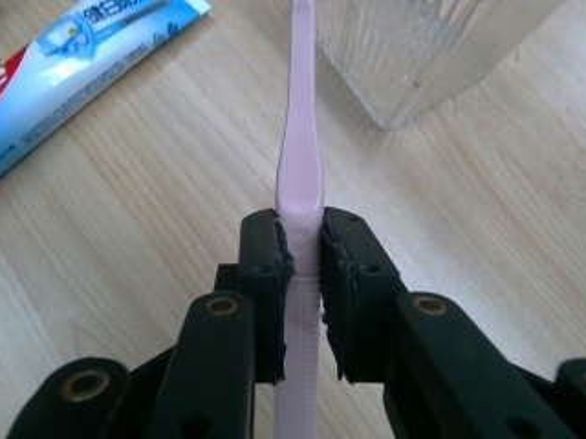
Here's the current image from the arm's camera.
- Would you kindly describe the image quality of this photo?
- Slightly soft and low-resolution
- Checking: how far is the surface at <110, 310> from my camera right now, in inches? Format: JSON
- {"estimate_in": 7.8}
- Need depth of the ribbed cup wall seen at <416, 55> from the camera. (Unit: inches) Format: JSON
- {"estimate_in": 6.5}
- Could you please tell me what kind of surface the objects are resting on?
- A light wood-grain surface
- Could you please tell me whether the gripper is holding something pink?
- Yes, the gripper is holding a long, pale pink handle.
